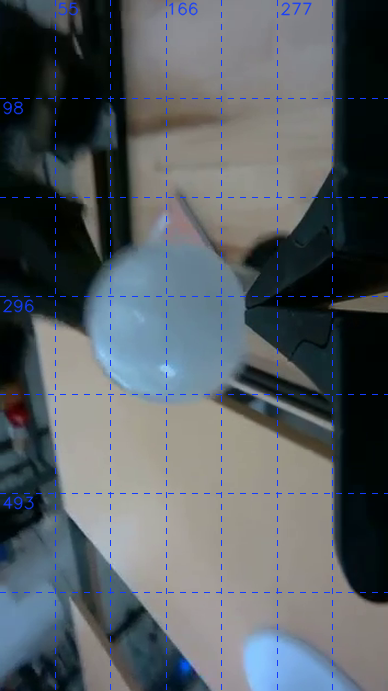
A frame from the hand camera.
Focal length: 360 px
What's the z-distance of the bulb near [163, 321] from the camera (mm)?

130 mm

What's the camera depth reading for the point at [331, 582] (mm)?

457 mm

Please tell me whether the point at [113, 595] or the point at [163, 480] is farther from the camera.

The point at [113, 595]

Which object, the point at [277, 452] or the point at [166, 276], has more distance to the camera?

The point at [277, 452]

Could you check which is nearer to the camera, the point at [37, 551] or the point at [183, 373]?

The point at [183, 373]

